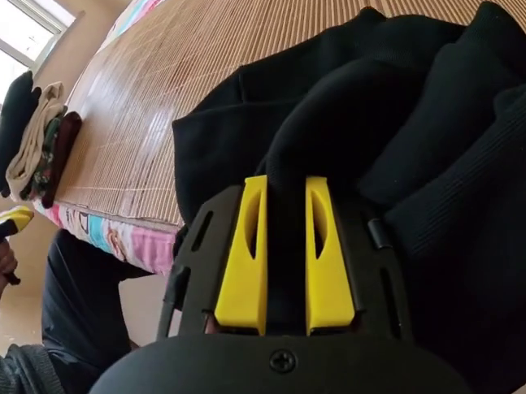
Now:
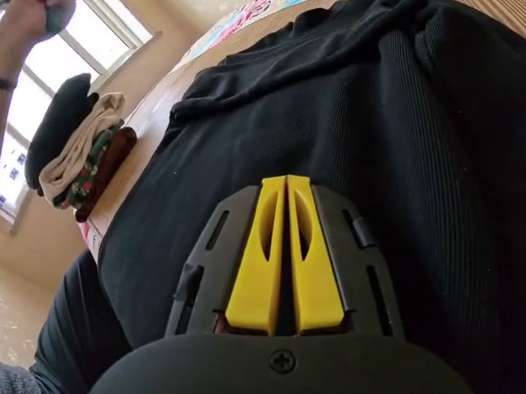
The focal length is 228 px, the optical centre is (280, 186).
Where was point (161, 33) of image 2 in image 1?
[84, 13]
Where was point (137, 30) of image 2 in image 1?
[60, 15]
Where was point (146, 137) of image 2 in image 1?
[91, 119]
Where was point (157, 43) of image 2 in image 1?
[81, 24]
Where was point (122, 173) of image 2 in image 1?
[76, 153]
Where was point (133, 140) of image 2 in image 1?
[79, 123]
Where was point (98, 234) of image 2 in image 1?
[69, 207]
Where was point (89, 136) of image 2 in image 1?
[40, 128]
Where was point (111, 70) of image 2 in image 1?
[40, 60]
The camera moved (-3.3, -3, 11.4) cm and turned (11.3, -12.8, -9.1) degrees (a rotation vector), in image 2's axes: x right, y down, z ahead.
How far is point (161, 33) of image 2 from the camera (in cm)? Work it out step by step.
In image 1: (84, 13)
Lens distortion: too large to triangulate
Depth: about 144.5 cm
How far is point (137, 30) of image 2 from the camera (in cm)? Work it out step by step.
In image 1: (60, 15)
Lens distortion: too large to triangulate
Depth: about 136.4 cm
